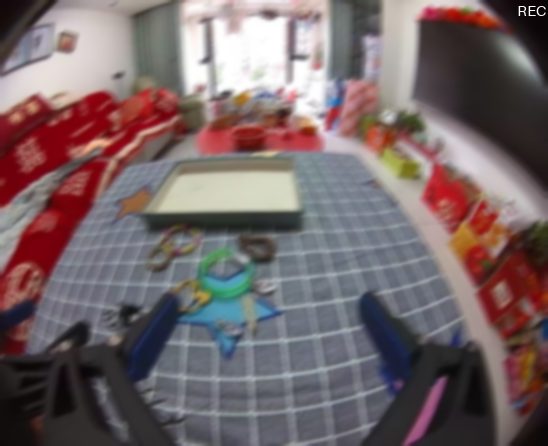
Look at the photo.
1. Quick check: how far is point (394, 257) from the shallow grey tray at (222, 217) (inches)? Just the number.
11.5
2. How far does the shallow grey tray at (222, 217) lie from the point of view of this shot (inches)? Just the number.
13.3
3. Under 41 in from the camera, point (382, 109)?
No.
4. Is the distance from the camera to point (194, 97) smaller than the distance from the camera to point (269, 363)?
No.
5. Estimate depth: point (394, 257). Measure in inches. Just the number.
12.0
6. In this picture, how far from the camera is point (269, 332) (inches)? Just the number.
9.0
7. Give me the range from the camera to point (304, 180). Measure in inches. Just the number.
18.4
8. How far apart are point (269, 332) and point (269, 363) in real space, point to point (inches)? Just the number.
1.5
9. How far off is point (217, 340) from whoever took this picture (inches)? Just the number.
8.6
